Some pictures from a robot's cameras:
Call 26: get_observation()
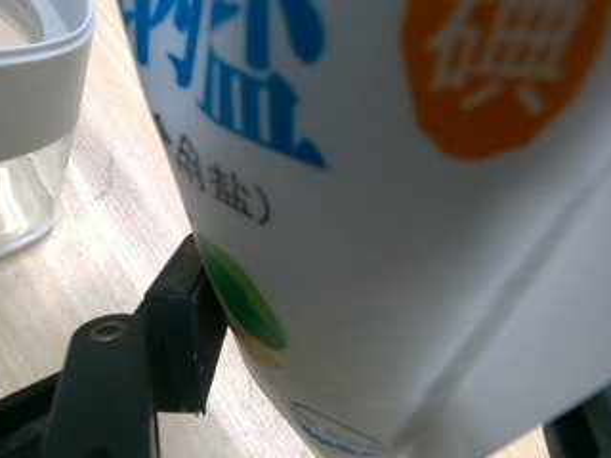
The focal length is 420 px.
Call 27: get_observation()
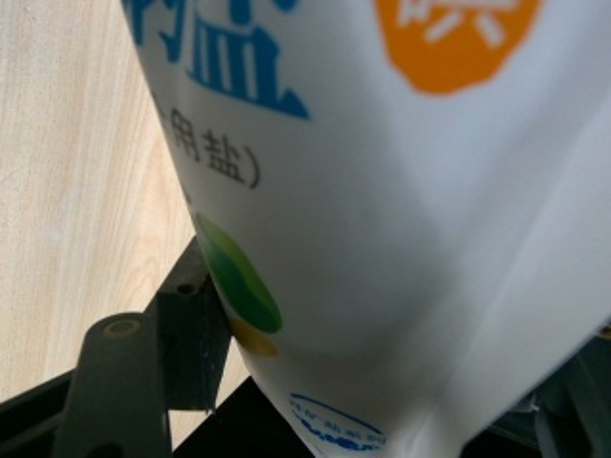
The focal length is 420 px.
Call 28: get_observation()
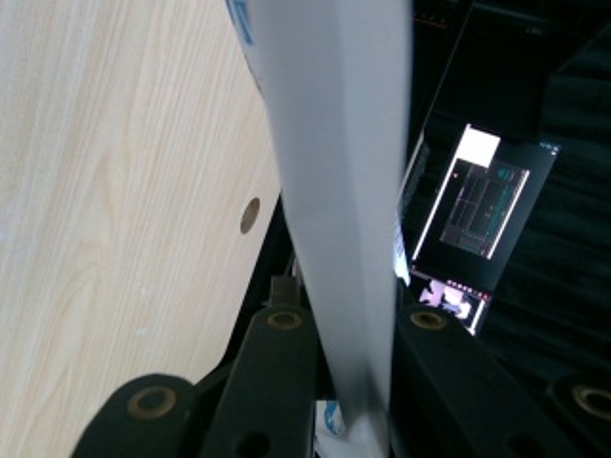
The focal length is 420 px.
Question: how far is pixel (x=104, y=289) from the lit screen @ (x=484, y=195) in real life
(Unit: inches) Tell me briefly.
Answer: ~71.5 inches

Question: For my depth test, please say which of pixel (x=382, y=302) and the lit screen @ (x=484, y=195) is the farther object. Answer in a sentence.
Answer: That would be the lit screen @ (x=484, y=195).

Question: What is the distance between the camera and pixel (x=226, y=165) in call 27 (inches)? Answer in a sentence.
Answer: I'd say 2.1 inches.

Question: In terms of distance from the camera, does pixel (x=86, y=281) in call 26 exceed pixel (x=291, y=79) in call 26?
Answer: Yes

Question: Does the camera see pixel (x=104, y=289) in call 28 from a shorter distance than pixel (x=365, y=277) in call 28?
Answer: No

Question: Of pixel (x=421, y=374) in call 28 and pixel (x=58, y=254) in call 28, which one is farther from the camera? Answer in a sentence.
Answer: Pixel (x=58, y=254) in call 28 is further.

